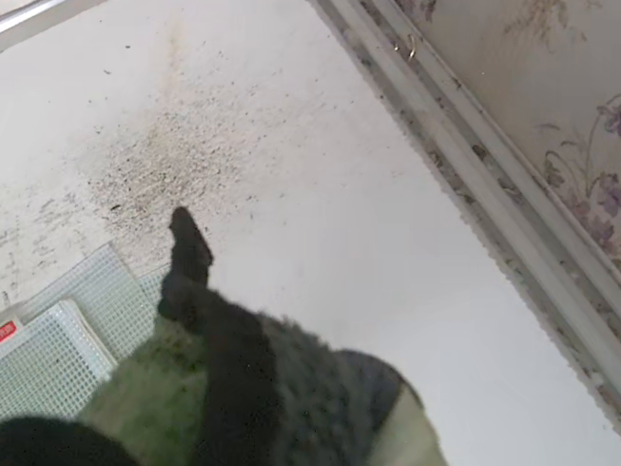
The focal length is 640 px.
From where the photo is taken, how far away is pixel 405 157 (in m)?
0.427

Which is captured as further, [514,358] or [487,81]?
[487,81]

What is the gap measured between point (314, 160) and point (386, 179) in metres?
0.043

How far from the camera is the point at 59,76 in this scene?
17.43 inches

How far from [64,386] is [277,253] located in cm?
14.6

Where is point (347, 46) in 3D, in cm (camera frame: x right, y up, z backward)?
(2.0, 12.2, -48.3)

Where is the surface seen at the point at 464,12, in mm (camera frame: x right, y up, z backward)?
(91, 133, -472)

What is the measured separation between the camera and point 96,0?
478 mm

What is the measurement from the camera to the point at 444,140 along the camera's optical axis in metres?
0.464

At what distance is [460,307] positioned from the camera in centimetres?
38.9

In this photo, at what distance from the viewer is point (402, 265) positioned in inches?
15.67

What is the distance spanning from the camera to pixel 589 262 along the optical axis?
1.453 ft

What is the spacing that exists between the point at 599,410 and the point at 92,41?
37.2cm

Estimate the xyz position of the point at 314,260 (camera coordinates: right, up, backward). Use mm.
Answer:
(-1, -15, -398)

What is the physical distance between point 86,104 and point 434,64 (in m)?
0.247

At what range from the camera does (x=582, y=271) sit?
1.443ft

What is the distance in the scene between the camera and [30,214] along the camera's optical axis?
397mm

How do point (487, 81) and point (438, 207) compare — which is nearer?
point (438, 207)

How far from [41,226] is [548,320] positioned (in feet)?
0.966

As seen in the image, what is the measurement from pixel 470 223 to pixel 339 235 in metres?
0.072
